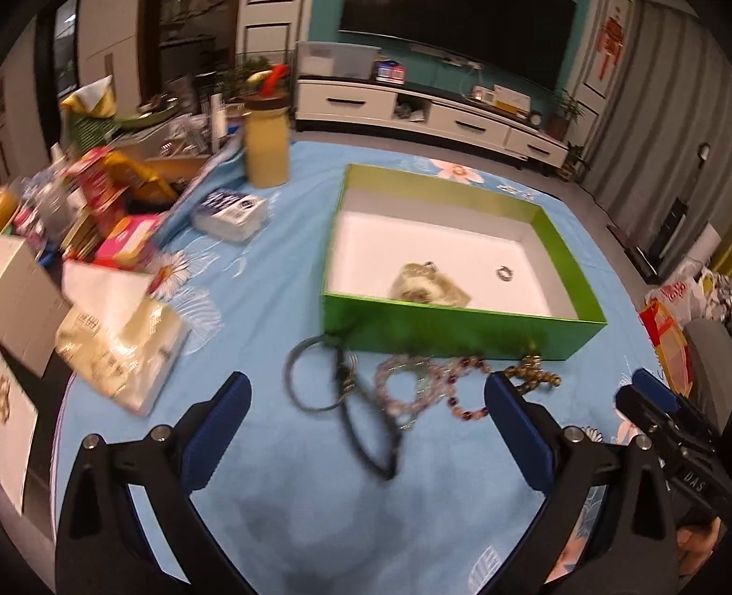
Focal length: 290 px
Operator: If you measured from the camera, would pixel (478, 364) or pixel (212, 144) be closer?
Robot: Pixel (478, 364).
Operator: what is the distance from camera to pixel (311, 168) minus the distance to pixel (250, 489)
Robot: 27.3 cm.
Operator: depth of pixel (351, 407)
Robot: 21.3 cm.
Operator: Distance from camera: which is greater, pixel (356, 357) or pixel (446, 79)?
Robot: Pixel (446, 79).
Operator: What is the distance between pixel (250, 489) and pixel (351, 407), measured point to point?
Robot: 10.3 cm.
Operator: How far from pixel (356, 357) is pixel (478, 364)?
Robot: 11.3 cm.
